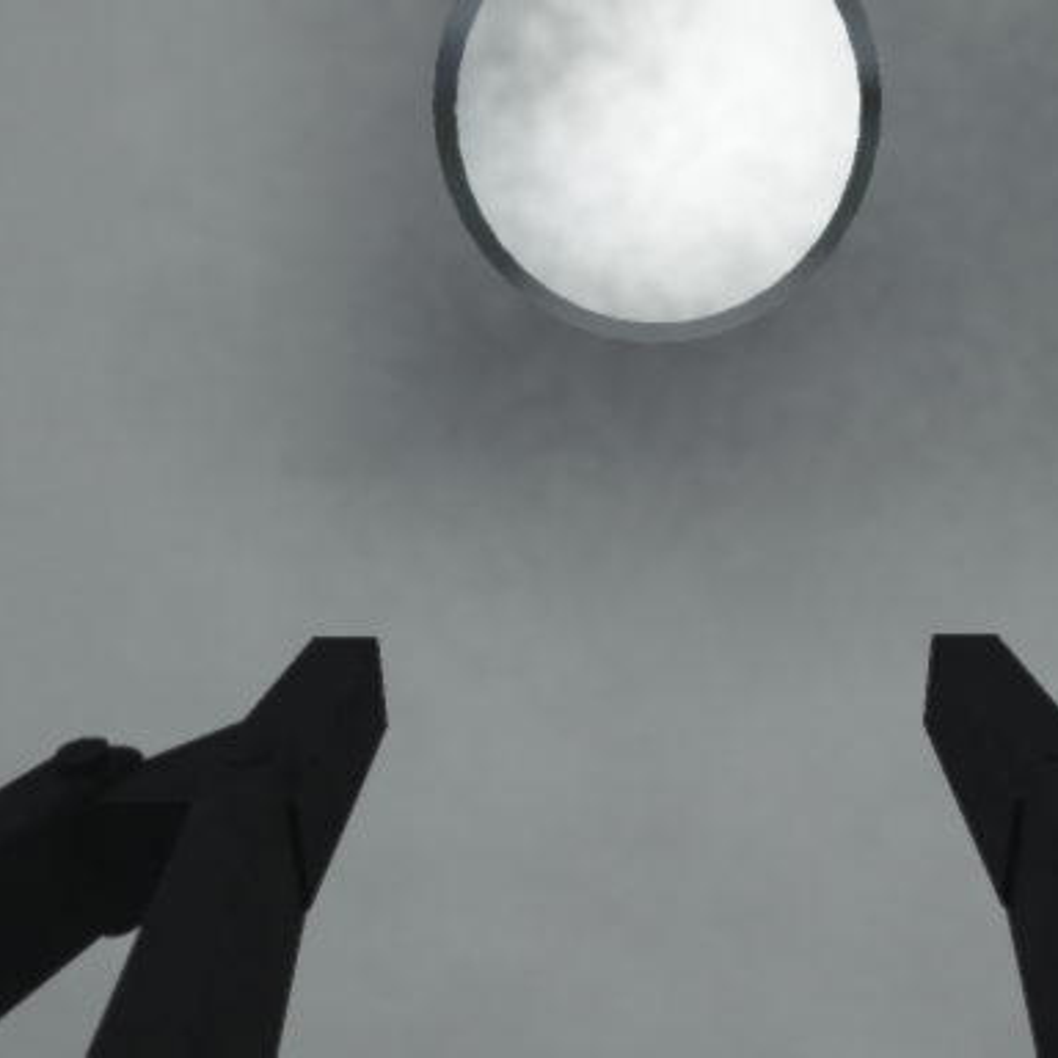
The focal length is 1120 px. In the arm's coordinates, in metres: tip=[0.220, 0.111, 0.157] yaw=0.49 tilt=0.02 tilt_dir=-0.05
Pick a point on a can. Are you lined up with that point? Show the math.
Can: at (657, 152)
Spot straight below the gripper: (644, 345)
Gap right in the picture ≈ 0.001 m
Gap up in the picture ≈ 0.056 m
Picture right, in the arm's axes = (cos(yaw), sin(yaw)) = (cos(0.49), sin(0.49)) = (0.882, 0.471)
Picture up, in the arm's axes = (-sin(yaw), cos(yaw)) = (-0.471, 0.882)
Move = gap right × picture right + gap up × picture up = 0.001 × (0.882, 0.471) + 0.056 × (-0.471, 0.882) = (-0.025, 0.050) m
Target = tip + move = (0.220, 0.111) + (-0.025, 0.050) = (0.195, 0.161) m
Length of the move = √((-0.025)² + 0.050²) = 0.056 m
Lined up (within 0.02 m)? 0.056 ≥ 0.02, so no
